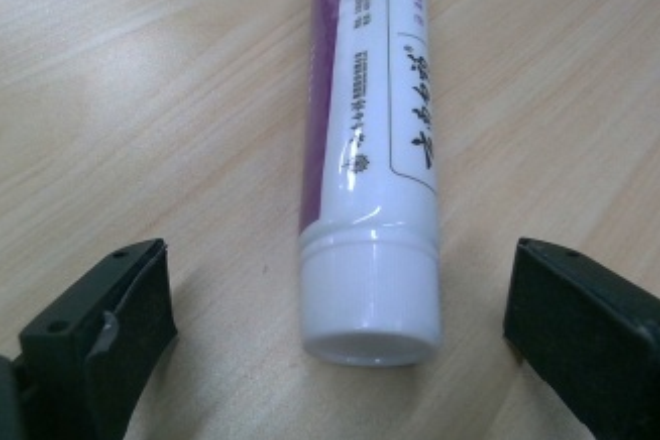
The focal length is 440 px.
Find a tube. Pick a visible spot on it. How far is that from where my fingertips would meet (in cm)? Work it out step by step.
Where the fingertips would meet: at (334, 265), depth ≈ 11.4 cm
Tube: at (370, 218), depth ≈ 8.4 cm
Ahead = object depth − fingertip depth = 8.4 − 11.4 = -3.0 cm
Right of the fingertips ≈ 0.4 cm
Down from the fingertips ≈ -1.1 cm
Straight-line distance = √(ahead² + right² + down²) = √((-3.0)² + 0.4² + (-1.1)²) = 3.2 cm
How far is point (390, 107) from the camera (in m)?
0.097
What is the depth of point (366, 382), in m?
0.099
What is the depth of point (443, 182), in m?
0.125
